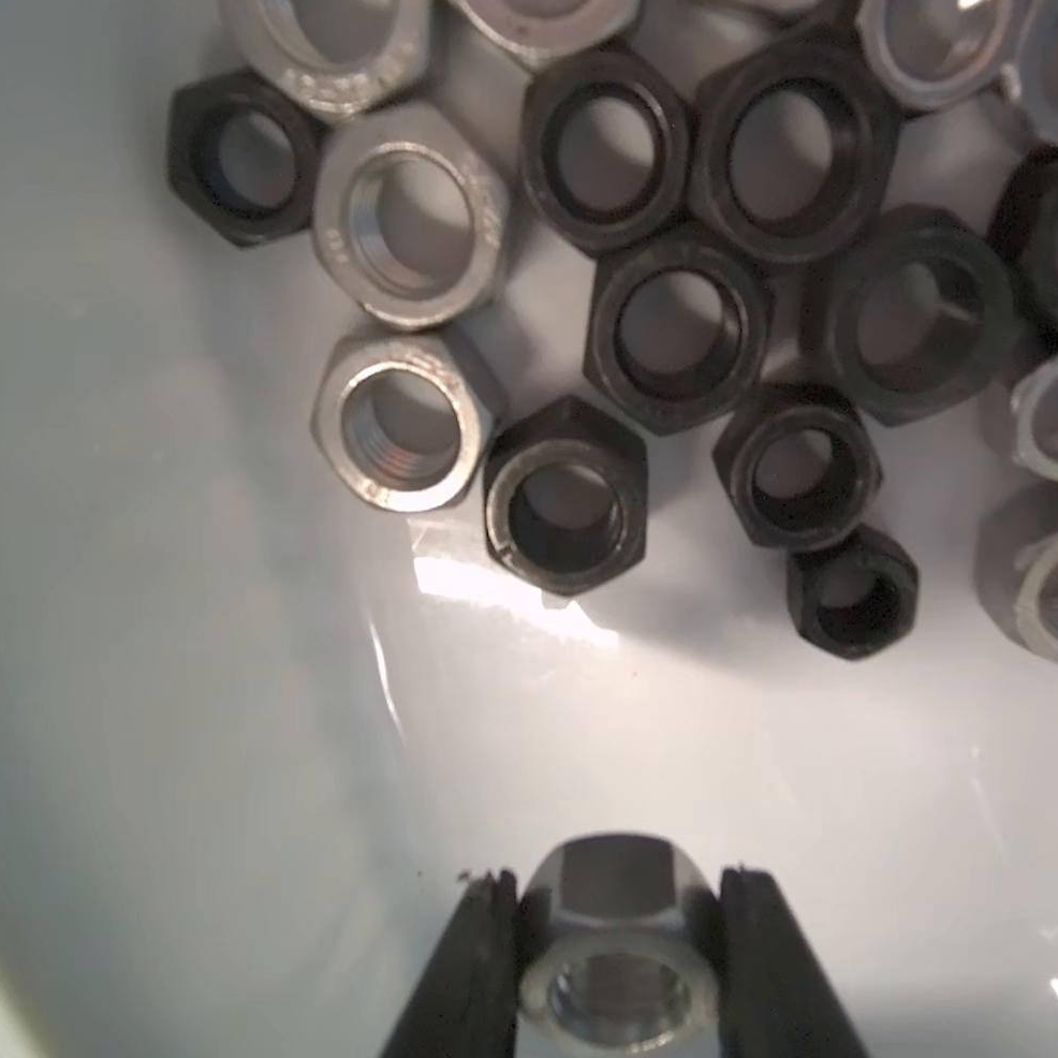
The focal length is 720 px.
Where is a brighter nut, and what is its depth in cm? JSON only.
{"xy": [622, 907], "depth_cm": 8.3}
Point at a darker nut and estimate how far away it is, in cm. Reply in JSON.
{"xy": [564, 554], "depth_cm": 11.0}
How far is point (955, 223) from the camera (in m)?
0.093
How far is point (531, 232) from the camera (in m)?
0.100
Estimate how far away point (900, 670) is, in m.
0.125
